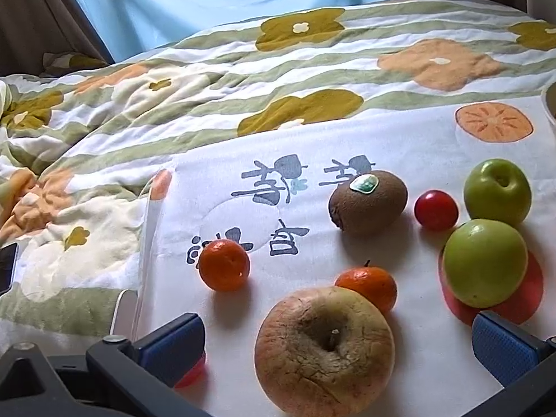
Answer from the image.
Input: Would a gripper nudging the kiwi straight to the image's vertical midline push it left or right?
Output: left
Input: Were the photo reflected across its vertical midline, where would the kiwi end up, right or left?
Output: left
